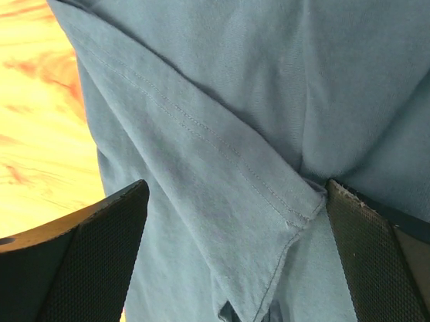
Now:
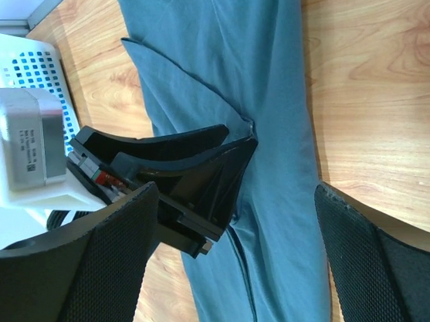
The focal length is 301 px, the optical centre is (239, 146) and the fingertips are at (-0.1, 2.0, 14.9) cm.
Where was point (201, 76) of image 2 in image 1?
[222, 92]
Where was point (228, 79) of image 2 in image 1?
[282, 110]
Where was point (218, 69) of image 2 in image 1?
[266, 88]
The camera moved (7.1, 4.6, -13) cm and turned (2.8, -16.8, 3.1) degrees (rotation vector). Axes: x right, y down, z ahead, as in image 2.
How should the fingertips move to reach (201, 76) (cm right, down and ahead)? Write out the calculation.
In image 1: (222, 92)
Lens distortion: small
Corrected for the turn = (222, 92) rotated by (-2.8, 16.8, -3.1) degrees = (309, 105)
Parallax in x = 309 - 201 = 108 px
Pixels from centre = 309 - 239 = 70 px
Depth = (focal length · move right - pixels from centre · move ahead) / parallax = (301 · 7.1 - 70 · (-13)) / 108 = (2137.1 - (-910)) / 108 = 3047.1 / 108 = 28.2 cm
Right of the camera = (x - centre x) · depth / focal length = (201 - 239) · 28.2 / 301 = -3.6 cm
Down from the camera = (y - centre y) · depth / focal length = (76 - 146) · 28.2 / 301 = -6.6 cm
Offset = (right, down, depth) - fingertips = (-3.6, -6.6, 28.2) - (-0.1, 2.0, 14.9) = (-3.5, -8.6, 13.3) cm
Is that point where the fingertips would close? no
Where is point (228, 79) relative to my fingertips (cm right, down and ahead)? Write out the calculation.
In image 1: (282, 110)
Lens distortion: small
Corrected for the turn = (282, 110) rotated by (-2.8, 16.8, -3.1) degrees = (377, 117)
Parallax in x = 377 - 228 = 149 px
Pixels from centre = 377 - 239 = 138 px
Depth = (focal length · move right - pixels from centre · move ahead) / parallax = (301 · 7.1 - 138 · (-13)) / 149 = (2137.1 - (-1794)) / 149 = 3931.1 / 149 = 26.4 cm
Right of the camera = (x - centre x) · depth / focal length = (228 - 239) · 26.4 / 301 = -1.0 cm
Down from the camera = (y - centre y) · depth / focal length = (79 - 146) · 26.4 / 301 = -5.9 cm
Offset = (right, down, depth) - fingertips = (-1.0, -5.9, 26.4) - (-0.1, 2.0, 14.9) = (-0.9, -7.9, 11.5) cm
Is that point where the fingertips would close? no
